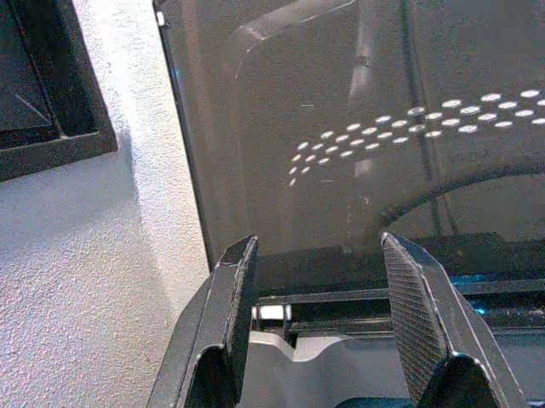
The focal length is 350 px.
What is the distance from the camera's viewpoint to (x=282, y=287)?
31.5 cm

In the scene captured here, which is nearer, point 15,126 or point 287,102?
point 287,102

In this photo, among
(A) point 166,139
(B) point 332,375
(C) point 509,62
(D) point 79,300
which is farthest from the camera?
(A) point 166,139

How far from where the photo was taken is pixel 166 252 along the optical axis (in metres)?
0.516

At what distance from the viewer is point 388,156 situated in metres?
0.267

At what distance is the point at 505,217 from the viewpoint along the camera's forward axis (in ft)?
0.880

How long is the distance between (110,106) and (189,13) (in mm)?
218

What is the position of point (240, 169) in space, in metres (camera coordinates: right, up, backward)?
(-0.029, 0.028, -0.287)

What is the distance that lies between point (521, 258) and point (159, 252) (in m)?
0.443

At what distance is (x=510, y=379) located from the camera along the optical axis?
62 millimetres

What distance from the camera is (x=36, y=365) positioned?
11.93 inches

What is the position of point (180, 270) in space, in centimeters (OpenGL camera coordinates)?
(-14.6, -10.4, -52.7)

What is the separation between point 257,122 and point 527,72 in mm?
194

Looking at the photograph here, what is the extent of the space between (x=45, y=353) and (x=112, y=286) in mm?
107

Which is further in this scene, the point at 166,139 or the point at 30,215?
the point at 166,139

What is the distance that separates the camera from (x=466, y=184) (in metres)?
0.265

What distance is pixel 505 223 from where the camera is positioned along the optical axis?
270 millimetres

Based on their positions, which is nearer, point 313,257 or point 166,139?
point 313,257

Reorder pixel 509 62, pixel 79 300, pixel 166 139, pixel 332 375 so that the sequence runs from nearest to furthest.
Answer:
1. pixel 509 62
2. pixel 332 375
3. pixel 79 300
4. pixel 166 139

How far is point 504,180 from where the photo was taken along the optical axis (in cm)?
26.0

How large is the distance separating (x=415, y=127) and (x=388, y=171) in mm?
38

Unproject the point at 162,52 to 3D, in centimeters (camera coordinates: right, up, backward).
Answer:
(-8.8, 11.8, -26.7)

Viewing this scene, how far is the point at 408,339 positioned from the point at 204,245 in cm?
24.7
